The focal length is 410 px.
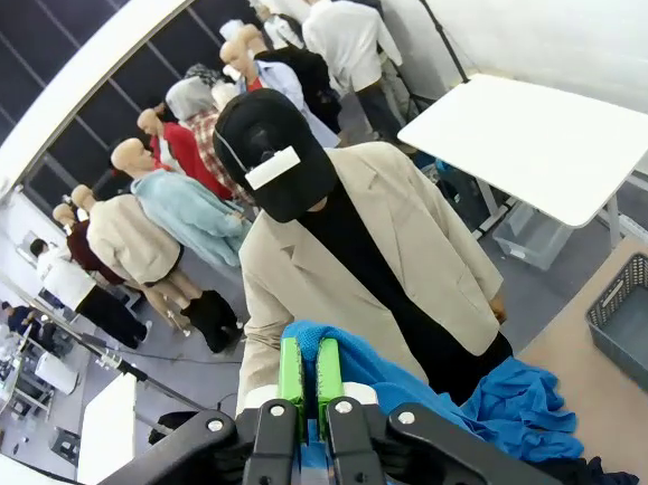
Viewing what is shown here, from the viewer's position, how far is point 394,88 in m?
3.238

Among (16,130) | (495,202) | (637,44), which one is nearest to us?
(637,44)

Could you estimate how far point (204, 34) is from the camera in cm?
539.9

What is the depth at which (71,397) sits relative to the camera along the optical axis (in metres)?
4.742

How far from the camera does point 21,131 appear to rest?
15.155 ft

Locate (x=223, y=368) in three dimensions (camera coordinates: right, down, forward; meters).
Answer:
(-0.791, 0.981, 3.022)

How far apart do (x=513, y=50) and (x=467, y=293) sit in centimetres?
197.6

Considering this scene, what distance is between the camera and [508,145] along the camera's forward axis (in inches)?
56.42

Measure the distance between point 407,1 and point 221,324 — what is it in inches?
115.08

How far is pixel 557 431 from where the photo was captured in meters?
0.710

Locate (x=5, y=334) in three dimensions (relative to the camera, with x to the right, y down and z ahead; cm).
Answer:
(-510.6, 144.2, 495.4)

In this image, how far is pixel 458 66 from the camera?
1881 millimetres

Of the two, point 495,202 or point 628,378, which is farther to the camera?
point 495,202

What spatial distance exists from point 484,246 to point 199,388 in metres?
2.385

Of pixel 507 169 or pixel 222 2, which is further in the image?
pixel 222 2

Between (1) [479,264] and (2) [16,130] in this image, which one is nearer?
(1) [479,264]

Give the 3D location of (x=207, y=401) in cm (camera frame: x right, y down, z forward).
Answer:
(-89.7, 121.7, 287.7)

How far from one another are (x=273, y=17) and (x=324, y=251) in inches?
232.49

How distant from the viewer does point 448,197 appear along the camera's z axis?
100.60 inches

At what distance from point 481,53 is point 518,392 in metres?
2.467

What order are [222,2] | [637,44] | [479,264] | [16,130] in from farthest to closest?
1. [222,2]
2. [16,130]
3. [637,44]
4. [479,264]

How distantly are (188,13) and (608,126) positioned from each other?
19.134 ft

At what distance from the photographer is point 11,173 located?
4.765 metres
